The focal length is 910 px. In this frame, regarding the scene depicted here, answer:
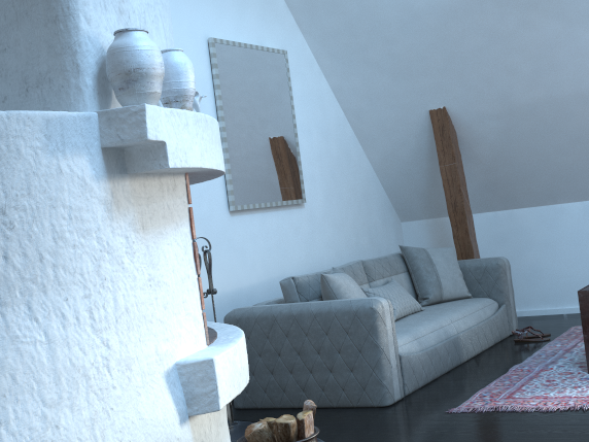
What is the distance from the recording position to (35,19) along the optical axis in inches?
131

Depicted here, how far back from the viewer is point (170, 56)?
3.52m

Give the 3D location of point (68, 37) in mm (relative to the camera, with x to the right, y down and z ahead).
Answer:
(-795, -648, 3282)

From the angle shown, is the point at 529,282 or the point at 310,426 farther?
the point at 529,282

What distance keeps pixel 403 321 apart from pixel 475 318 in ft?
2.32

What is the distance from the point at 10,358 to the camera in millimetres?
2874

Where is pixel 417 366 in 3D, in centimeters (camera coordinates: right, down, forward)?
(75, 88, 552)

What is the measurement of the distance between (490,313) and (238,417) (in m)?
2.27

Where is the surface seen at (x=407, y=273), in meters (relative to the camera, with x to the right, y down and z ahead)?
(0.87, 0.40, 6.98)

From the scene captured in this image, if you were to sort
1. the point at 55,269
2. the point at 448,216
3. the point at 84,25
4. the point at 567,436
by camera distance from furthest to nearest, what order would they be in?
the point at 448,216
the point at 567,436
the point at 84,25
the point at 55,269

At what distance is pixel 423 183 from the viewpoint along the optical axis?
8.09 m

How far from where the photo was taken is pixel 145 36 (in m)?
3.31

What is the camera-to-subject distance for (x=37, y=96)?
132 inches

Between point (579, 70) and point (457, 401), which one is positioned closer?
point (457, 401)

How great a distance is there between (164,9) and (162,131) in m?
0.87

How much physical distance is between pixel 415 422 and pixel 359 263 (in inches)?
75.8

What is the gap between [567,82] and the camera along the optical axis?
6.83 meters

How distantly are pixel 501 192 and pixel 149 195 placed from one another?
4.96m

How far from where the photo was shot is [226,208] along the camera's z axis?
6.23m

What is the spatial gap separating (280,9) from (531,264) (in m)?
3.09

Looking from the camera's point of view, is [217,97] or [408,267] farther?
[408,267]

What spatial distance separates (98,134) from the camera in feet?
10.7

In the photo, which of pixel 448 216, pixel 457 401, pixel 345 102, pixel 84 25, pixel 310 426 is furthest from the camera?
pixel 448 216
